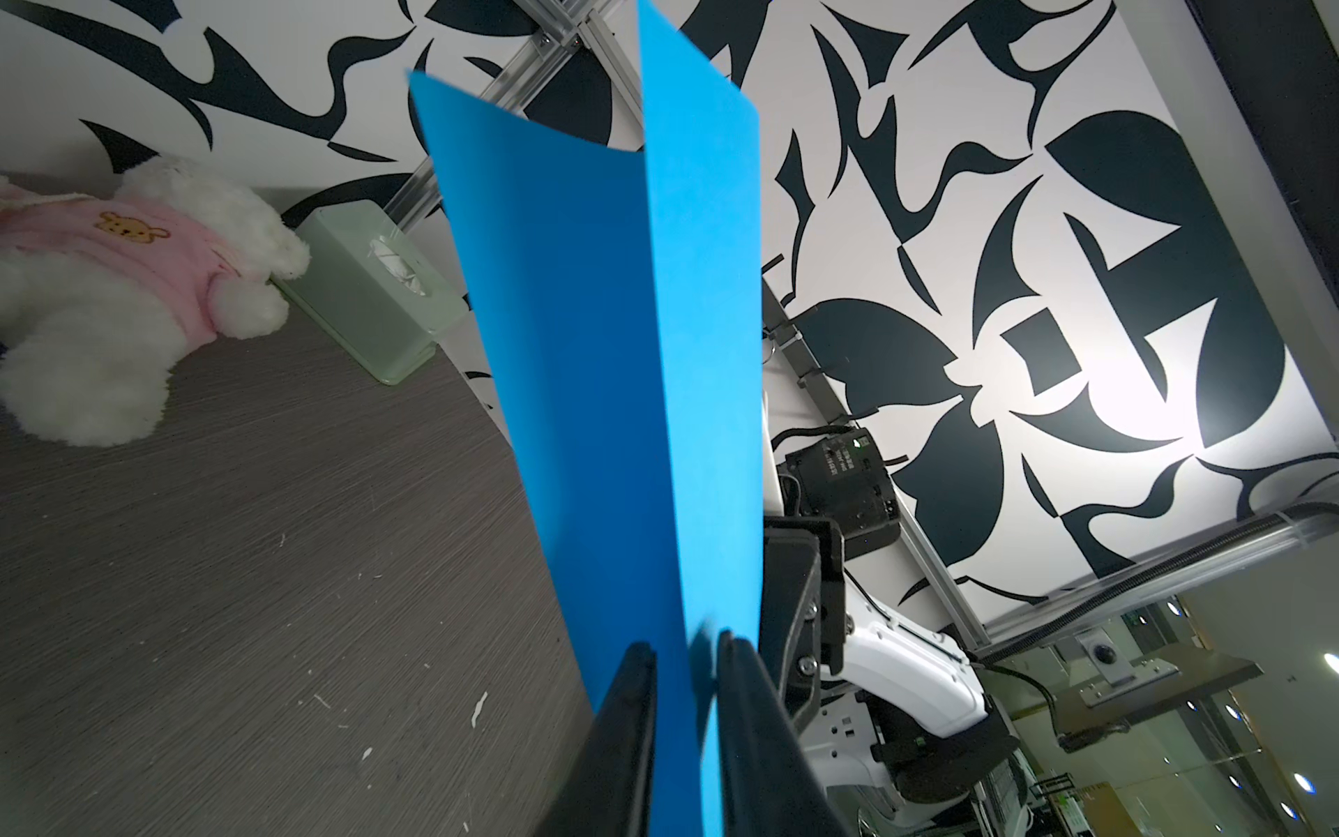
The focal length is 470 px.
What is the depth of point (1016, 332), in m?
0.62
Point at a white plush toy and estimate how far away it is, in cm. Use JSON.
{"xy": [137, 274], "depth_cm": 35.6}
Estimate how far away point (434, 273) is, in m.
0.66
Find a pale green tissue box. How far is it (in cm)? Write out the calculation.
Pixel: (374, 294)
Edges: (325, 330), (412, 243)
Size in pixels = √((412 − 325)² + (330 − 243)²) = 123 px
Actual size ≈ 15.2 cm
Depth = focal length × actual size / size in pixels = 470 × 15.2 / 123 = 58.1 cm
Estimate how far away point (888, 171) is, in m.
0.61
